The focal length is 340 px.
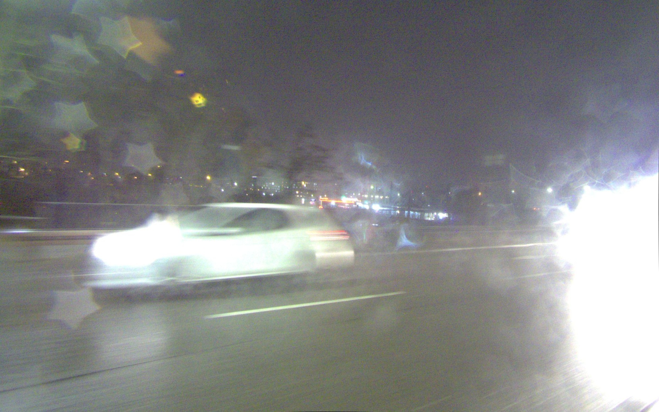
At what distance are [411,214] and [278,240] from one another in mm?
10561

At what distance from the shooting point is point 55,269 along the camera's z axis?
6.62 m

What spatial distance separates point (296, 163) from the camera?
1605cm

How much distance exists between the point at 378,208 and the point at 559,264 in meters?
7.20

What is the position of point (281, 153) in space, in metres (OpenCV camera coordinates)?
(-2.55, -2.69, 17.07)

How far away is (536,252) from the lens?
35.4 feet

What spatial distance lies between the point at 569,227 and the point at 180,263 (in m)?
19.2

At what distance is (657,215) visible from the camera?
16069 mm

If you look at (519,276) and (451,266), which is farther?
(451,266)

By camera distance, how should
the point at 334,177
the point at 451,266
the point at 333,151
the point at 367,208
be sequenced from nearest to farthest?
the point at 451,266, the point at 367,208, the point at 333,151, the point at 334,177

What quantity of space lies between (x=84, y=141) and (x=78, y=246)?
1279 cm

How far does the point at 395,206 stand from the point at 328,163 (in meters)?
4.02

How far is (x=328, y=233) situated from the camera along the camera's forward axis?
655cm

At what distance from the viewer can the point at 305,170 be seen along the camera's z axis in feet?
61.7

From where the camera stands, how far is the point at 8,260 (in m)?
6.59

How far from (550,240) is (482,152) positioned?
487 cm

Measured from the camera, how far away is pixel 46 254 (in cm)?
705

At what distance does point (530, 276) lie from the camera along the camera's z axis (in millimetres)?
7208

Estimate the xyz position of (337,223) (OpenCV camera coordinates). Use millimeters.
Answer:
(117, 287, 6740)

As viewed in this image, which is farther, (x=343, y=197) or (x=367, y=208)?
(x=343, y=197)

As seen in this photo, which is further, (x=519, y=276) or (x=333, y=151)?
(x=333, y=151)

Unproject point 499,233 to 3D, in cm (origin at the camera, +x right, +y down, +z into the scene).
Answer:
(702, 103, 1412)

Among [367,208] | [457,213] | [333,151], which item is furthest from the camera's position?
[457,213]
